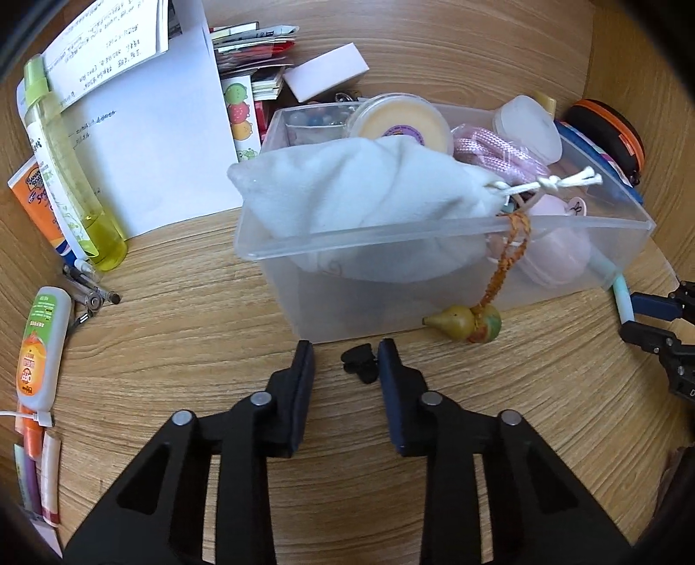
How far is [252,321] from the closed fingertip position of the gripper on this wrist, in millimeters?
56

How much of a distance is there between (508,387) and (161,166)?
281 mm

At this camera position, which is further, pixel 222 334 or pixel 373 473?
pixel 222 334

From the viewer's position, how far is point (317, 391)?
0.386 feet

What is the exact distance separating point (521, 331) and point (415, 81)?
30.1cm

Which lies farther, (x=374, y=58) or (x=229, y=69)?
(x=374, y=58)

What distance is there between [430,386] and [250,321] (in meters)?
0.10

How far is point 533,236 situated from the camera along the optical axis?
8.2cm

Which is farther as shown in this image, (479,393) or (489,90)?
(489,90)

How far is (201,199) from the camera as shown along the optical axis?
0.20 metres

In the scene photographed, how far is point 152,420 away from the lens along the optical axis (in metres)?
0.10

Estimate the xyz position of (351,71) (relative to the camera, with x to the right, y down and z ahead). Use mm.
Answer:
(3, -185, 183)

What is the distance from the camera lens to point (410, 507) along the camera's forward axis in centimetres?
8.1

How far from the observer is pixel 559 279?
0.12m

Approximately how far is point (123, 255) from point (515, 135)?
34.8 cm

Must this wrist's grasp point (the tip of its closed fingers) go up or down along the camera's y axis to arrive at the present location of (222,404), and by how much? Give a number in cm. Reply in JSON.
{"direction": "down", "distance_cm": 2.6}

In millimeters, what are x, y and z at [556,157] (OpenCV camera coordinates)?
(177, -105, 157)

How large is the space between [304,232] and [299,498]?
0.11 m

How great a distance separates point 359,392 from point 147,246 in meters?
0.21

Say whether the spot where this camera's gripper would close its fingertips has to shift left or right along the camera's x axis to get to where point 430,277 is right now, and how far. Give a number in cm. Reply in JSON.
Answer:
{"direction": "right", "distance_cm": 3.1}

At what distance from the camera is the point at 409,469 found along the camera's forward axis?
93 mm

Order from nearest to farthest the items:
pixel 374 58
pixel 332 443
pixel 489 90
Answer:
pixel 332 443
pixel 374 58
pixel 489 90

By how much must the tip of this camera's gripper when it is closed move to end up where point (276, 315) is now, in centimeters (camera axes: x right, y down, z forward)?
(-3.9, -1.6, 1.3)

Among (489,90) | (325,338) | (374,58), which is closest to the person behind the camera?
(325,338)

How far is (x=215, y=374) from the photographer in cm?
12.1

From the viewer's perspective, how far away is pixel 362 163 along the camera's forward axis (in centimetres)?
8.5

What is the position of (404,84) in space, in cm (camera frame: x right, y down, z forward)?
(6.9, -23.9, 25.6)
